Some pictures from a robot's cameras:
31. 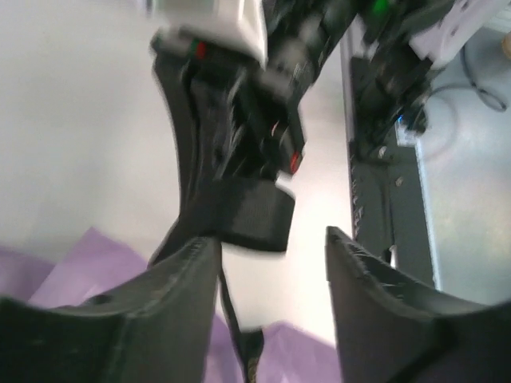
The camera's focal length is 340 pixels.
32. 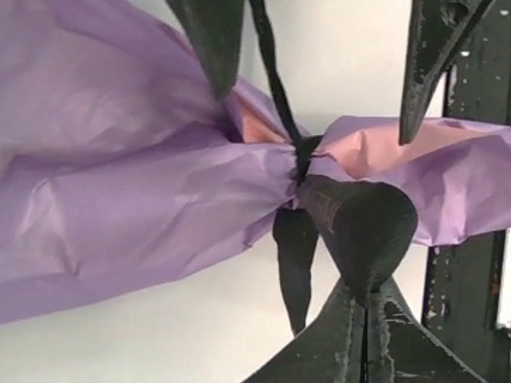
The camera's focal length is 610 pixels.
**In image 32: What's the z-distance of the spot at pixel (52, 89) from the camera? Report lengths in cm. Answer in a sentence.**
Looking through the camera, the spot at pixel (52, 89) is about 37.3 cm away.

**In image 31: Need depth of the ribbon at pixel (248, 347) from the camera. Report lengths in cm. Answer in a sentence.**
The camera sees the ribbon at pixel (248, 347) at a depth of 36.3 cm.

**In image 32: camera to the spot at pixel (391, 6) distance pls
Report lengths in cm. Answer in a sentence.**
The depth of the spot at pixel (391, 6) is 39.5 cm.

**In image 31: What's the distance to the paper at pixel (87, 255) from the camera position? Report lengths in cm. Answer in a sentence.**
The camera sees the paper at pixel (87, 255) at a depth of 33.3 cm.

